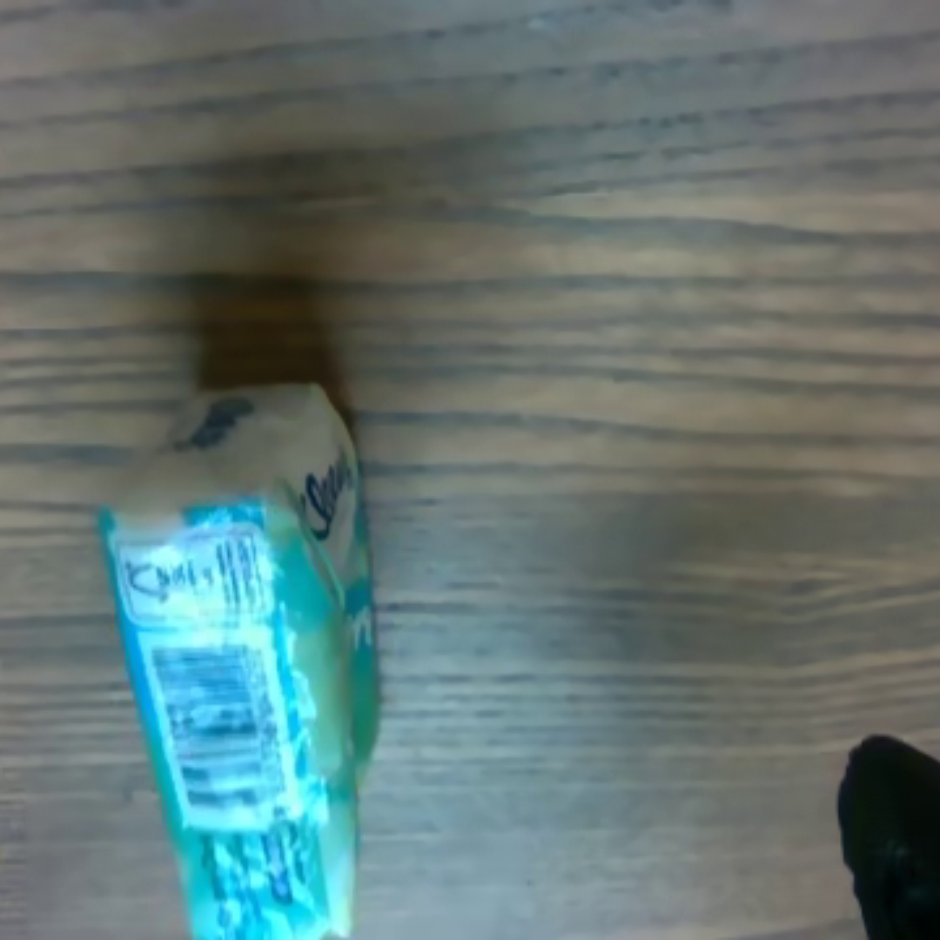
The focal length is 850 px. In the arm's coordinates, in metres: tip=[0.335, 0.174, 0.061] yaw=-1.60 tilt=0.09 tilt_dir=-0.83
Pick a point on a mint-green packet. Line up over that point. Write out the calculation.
Mint-green packet: pixel (238, 523)
Going straight down, the gripper lands at: (413, 525)
Gap right in the picture ~ -0.022 m
Gap up in the picture ~ 0.025 m
Picture right, in the arm's axes = (cos(yaw), sin(yaw)) = (cos(-1.60), sin(-1.60)) = (-0.029, -1.000)
Picture up, in the arm's axes = (-sin(yaw), cos(yaw)) = (1.000, -0.029)
Move = gap right * picture right + gap up * picture up = -0.022 * (-0.029, -1.000) + 0.025 * (1.000, -0.029) = (0.026, 0.021) m
Target = tip + move = (0.335, 0.174) + (0.026, 0.021) = (0.361, 0.195) m
Length of the move = sqrt(0.026**2 + 0.021**2) = 0.033 m
Lined up before moving (within 0.02 m)? 0.033 >= 0.02, so no
